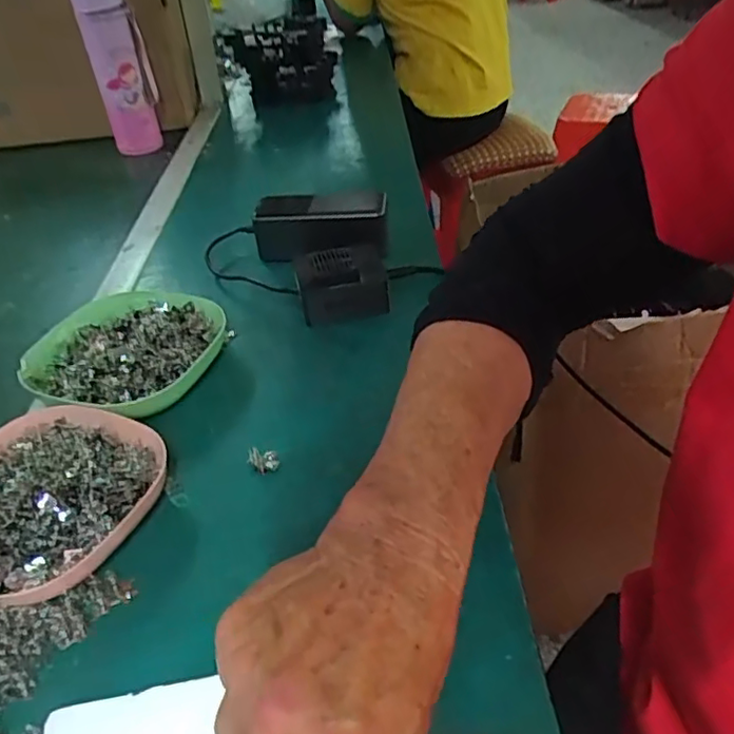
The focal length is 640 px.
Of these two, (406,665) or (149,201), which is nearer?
(406,665)

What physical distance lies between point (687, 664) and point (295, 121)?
93.0 cm

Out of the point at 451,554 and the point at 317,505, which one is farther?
the point at 317,505

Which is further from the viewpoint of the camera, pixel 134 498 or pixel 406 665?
pixel 134 498

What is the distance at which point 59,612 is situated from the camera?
346mm

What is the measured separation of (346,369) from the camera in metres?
0.520

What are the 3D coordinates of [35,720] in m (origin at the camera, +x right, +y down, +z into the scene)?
(-0.158, 0.169, 0.306)

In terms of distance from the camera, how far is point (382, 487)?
0.845 feet

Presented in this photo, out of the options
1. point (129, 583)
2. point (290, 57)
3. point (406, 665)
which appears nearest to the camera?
point (406, 665)

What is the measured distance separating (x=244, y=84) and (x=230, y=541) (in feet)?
3.132

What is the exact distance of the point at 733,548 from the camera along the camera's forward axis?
272 mm

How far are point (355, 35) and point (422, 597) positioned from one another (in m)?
1.444

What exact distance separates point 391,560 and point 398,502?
0.079 feet

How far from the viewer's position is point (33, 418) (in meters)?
0.446

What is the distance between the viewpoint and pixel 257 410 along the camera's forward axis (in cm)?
47.6

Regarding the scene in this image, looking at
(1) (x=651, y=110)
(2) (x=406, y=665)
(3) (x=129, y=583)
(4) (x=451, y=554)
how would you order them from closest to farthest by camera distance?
(2) (x=406, y=665)
(4) (x=451, y=554)
(1) (x=651, y=110)
(3) (x=129, y=583)

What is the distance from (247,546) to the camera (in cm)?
38.2

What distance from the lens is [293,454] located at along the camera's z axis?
1.440 feet

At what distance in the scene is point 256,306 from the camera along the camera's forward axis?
1.965 feet

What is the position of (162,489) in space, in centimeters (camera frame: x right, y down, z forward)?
(-12.9, 7.8, 40.7)

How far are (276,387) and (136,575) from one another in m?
0.179

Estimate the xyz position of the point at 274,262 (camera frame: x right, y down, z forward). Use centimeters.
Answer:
(-9.0, -10.2, 62.7)

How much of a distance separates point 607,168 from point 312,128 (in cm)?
71.1
